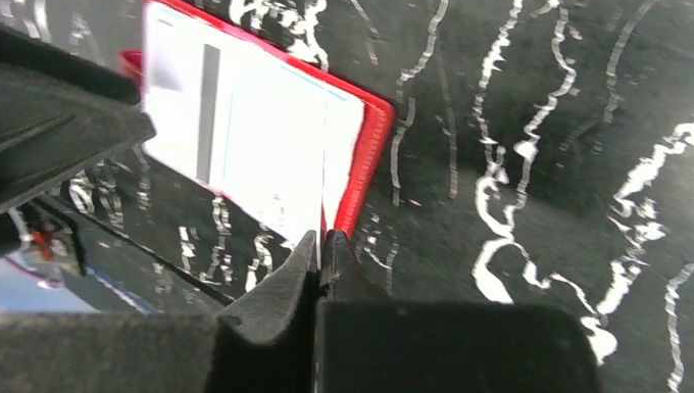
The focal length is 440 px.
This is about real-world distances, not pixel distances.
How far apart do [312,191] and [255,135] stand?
0.043 metres

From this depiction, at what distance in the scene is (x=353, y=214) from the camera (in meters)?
0.232

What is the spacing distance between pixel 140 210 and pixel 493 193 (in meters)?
0.275

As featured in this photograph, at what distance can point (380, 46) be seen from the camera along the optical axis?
188mm

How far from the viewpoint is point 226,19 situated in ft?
0.738

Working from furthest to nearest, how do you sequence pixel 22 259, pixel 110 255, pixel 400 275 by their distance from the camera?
pixel 22 259 > pixel 110 255 > pixel 400 275

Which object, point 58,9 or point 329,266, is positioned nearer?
point 329,266

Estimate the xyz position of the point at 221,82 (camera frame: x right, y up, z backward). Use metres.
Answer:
(-0.066, 0.061, -0.233)

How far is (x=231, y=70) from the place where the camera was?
0.228 metres

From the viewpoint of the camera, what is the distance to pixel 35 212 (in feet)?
1.484

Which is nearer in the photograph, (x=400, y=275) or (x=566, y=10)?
(x=566, y=10)

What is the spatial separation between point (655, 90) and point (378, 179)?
11.6 cm

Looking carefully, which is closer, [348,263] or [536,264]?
[348,263]

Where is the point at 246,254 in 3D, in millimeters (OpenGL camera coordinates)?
(-68, -39, -298)

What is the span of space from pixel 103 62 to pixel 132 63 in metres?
0.037

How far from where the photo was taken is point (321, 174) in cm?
22.5

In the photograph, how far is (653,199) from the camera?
0.158 metres

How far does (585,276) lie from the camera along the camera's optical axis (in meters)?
0.183

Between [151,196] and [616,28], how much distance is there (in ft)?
0.999

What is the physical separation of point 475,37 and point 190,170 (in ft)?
0.635

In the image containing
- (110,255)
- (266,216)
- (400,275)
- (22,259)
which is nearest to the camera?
(400,275)

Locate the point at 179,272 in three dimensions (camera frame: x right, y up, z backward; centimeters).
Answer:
(-13.5, -6.1, -35.7)

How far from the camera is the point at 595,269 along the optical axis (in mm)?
180
